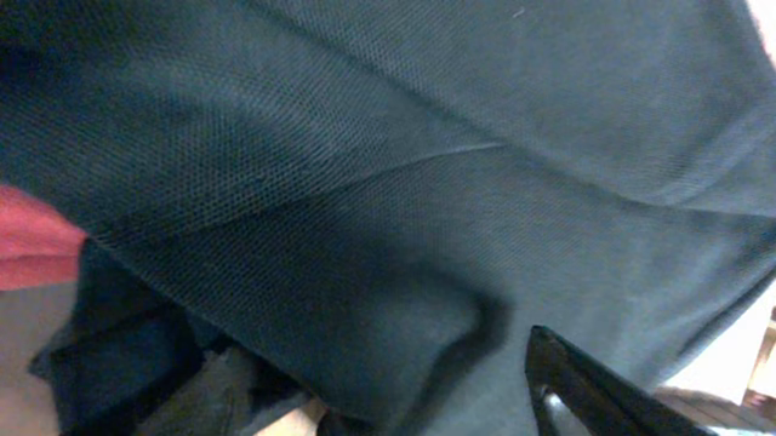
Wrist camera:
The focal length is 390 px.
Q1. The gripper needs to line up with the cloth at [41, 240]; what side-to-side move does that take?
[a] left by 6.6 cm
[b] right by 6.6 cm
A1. a

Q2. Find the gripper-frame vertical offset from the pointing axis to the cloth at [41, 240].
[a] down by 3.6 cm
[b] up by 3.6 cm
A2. b

